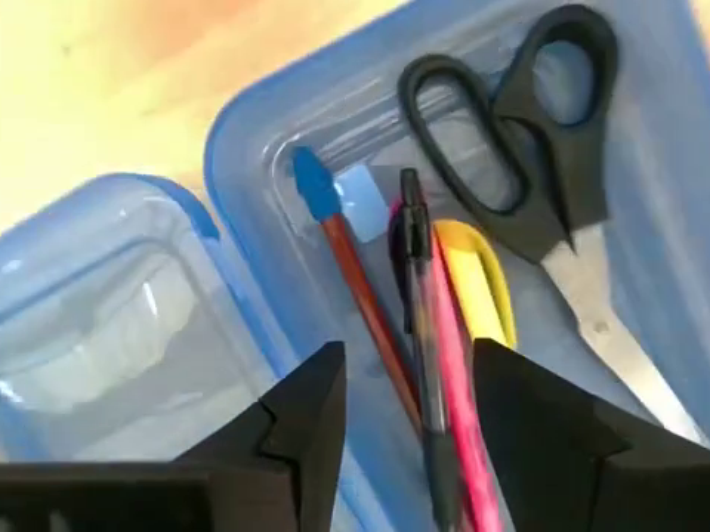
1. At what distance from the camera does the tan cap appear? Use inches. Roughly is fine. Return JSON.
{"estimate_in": null}
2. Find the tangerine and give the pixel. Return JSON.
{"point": null}
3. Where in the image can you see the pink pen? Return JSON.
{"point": [457, 380]}
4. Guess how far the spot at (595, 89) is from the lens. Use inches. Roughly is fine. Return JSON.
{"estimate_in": 6}
